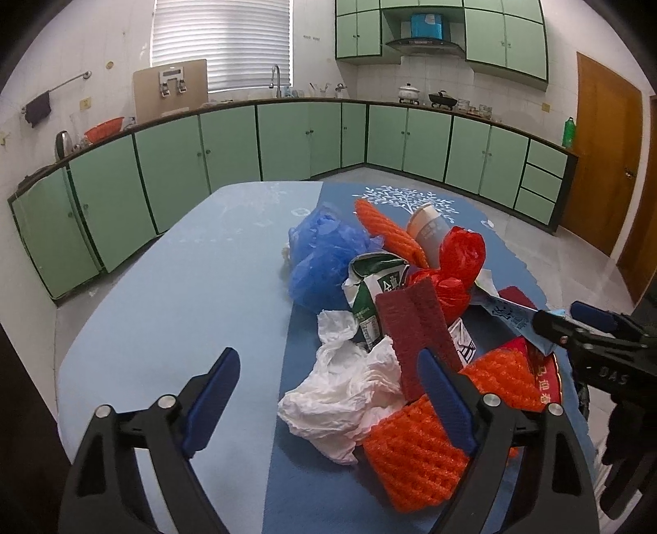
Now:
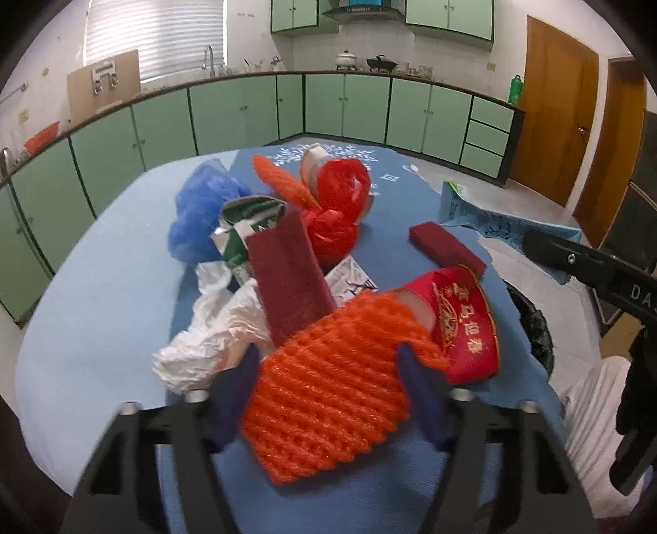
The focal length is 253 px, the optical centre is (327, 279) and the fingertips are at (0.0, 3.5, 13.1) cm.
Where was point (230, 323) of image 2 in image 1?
[368, 377]
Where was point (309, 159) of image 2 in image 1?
[422, 217]
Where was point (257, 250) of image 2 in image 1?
[391, 309]
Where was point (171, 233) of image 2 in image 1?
[296, 277]
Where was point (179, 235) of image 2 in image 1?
[303, 279]
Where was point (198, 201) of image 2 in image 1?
[328, 248]
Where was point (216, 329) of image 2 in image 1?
[353, 381]
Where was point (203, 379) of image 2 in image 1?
[347, 429]
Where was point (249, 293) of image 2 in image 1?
[389, 350]
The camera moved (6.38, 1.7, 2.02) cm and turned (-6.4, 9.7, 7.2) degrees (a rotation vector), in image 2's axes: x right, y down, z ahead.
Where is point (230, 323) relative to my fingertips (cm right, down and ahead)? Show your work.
Match in image 1: (368, 377)
Lens distortion: too large to triangulate
Depth ≈ 13.4 cm
Right of the camera ≈ -5.5 cm
Down from the camera ≈ 2.5 cm
Offset = (right, down, depth) - fingertips = (-5.5, 2.5, 13.4) - (0.0, 3.5, 13.1) = (-5.5, -1.0, 0.3) cm
Would the fingertips close on that exact spot? no
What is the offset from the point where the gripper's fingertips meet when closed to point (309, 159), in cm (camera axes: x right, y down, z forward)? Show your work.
Match in image 1: (422, 217)
Lens distortion: too large to triangulate
Depth ≈ 22.7 cm
Right of the camera ≈ -1.8 cm
Down from the camera ≈ -11.8 cm
Offset = (right, down, depth) - fingertips = (-1.8, -11.8, 22.7) - (0.0, 3.5, 13.1) = (-1.8, -15.3, 9.6) cm
Would the fingertips close on that exact spot? no
